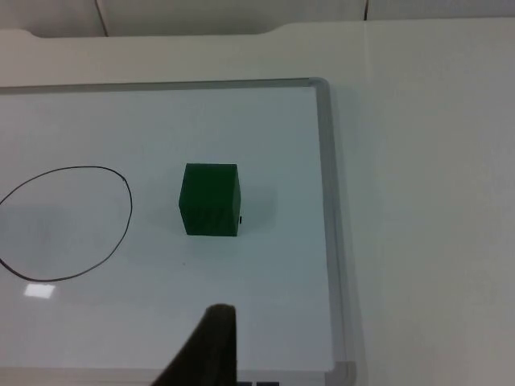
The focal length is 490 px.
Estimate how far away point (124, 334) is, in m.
0.411
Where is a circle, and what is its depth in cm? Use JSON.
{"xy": [65, 219], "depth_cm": 49.5}
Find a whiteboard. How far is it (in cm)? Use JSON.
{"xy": [125, 315], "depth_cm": 42.1}
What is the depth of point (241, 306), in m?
0.419
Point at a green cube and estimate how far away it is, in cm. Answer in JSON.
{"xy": [210, 199], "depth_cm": 43.2}
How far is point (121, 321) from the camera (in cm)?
41.8
